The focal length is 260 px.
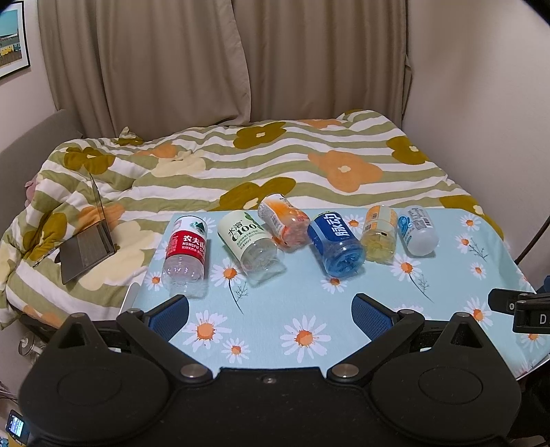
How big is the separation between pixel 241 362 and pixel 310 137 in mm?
1023

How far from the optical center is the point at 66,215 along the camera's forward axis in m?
0.762

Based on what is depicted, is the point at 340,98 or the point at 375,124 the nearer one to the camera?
the point at 375,124

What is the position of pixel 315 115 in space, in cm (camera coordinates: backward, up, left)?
(-143.0, 75.8, -28.4)

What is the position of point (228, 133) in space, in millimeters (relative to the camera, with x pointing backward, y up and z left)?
(-1225, 536, 210)

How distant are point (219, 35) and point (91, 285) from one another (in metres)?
1.250

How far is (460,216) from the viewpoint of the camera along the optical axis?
0.454 m

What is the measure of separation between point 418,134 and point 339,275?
1271 mm

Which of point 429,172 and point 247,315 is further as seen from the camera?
point 429,172

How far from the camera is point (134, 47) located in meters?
1.003

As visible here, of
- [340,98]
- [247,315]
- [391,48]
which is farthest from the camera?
[340,98]

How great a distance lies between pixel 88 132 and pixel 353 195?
164.1 centimetres

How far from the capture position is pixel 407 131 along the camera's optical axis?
128.6cm

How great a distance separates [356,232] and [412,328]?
1.217 feet

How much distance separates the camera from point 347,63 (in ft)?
3.983

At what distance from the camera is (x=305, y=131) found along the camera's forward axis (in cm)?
111.5

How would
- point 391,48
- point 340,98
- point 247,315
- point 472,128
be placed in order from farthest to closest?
point 340,98 > point 391,48 > point 472,128 > point 247,315

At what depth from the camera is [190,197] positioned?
2.854ft

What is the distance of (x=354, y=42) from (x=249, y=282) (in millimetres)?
1502

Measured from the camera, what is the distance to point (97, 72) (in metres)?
1.030

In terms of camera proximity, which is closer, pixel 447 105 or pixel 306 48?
pixel 447 105

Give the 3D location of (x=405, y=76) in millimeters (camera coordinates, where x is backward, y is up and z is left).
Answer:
(-1097, 927, -778)

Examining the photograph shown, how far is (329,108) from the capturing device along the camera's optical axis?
4.674 ft
